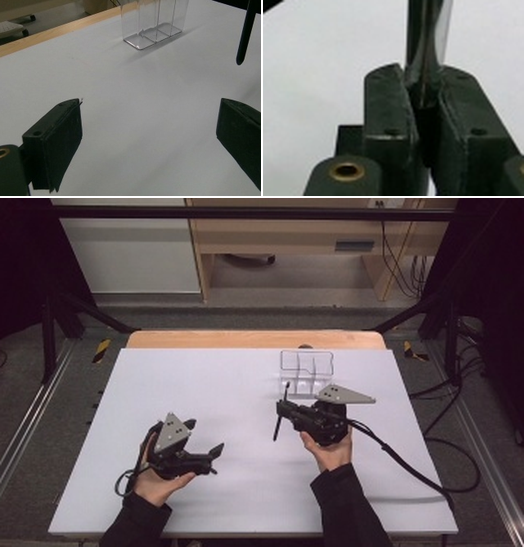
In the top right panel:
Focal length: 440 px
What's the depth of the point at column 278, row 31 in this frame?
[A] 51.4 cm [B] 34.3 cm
A
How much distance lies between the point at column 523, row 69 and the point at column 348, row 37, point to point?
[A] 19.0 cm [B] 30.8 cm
A
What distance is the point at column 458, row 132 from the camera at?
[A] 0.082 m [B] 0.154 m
A
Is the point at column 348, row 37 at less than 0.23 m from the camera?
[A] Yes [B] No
B
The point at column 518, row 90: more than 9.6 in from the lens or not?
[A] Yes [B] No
A
